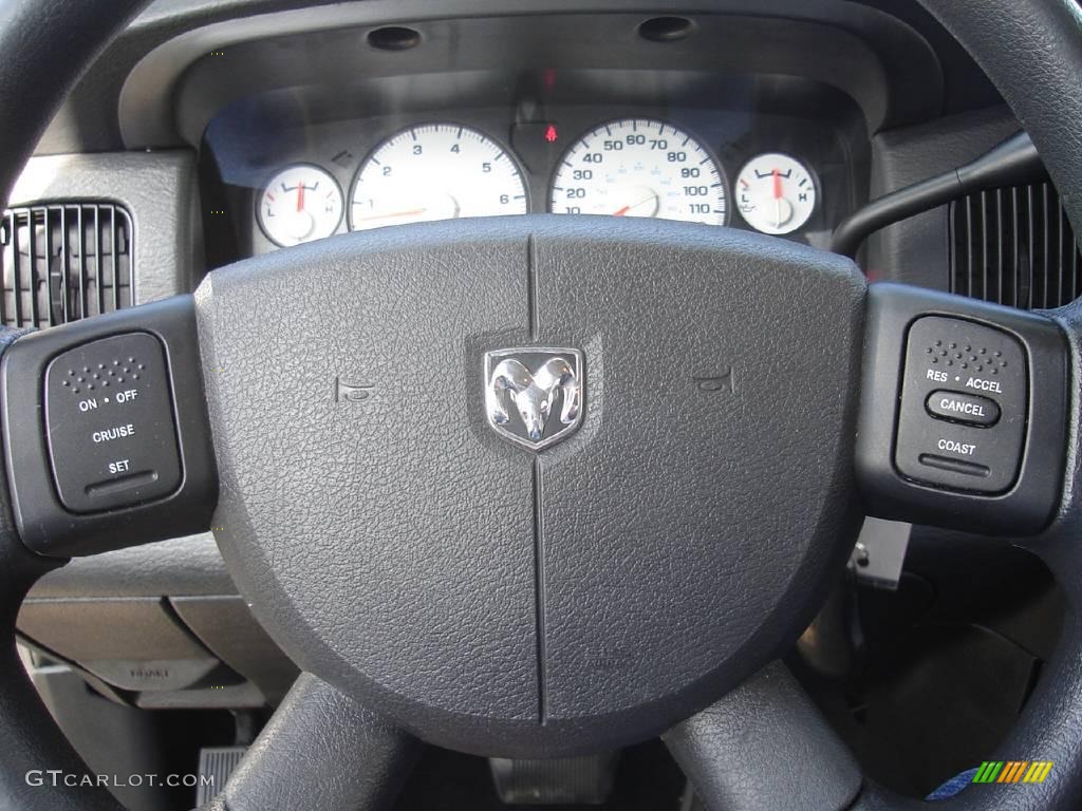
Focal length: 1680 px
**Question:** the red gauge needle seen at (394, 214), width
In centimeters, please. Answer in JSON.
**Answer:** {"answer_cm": 0.3}

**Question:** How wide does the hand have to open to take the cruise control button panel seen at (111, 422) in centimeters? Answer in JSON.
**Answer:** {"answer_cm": 4.3}

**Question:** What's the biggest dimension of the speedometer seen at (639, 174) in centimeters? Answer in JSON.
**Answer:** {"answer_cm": 9.5}

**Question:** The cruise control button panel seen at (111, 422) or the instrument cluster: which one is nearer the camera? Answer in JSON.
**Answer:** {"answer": "cruise control button panel"}

